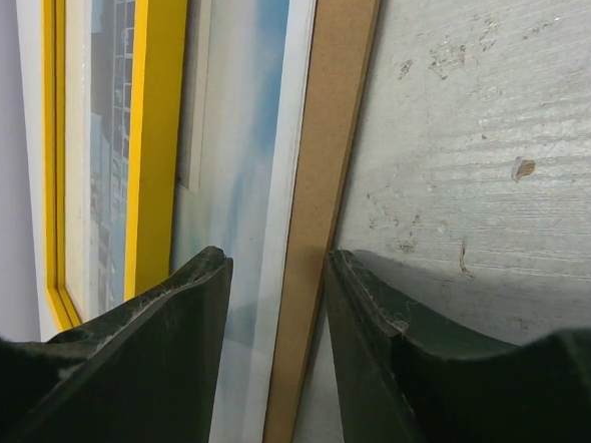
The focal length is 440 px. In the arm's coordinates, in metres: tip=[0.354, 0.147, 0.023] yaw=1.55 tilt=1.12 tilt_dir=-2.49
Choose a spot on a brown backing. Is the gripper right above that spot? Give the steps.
Brown backing: pixel (353, 29)
Where the gripper would land: (310, 251)
Gap right in the image ≈ 0.021 m
Gap up in the image ≈ 0.073 m
Image right, in the arm's axes = (cos(yaw), sin(yaw)) = (cos(1.55), sin(1.55)) = (0.021, 1.000)
Image up, in the arm's axes = (-sin(yaw), cos(yaw)) = (-1.000, 0.021)
Move = gap right × image right + gap up × image up = 0.021 × (0.021, 1.000) + 0.073 × (-1.000, 0.021) = (-0.073, 0.023) m
Goal = tip + move = (0.354, 0.147) + (-0.073, 0.023) = (0.281, 0.170) m
Length of the move = √((-0.073)² + 0.023²) = 0.077 m
Lined up (within 0.02 m)? 0.077 ≥ 0.02, so no
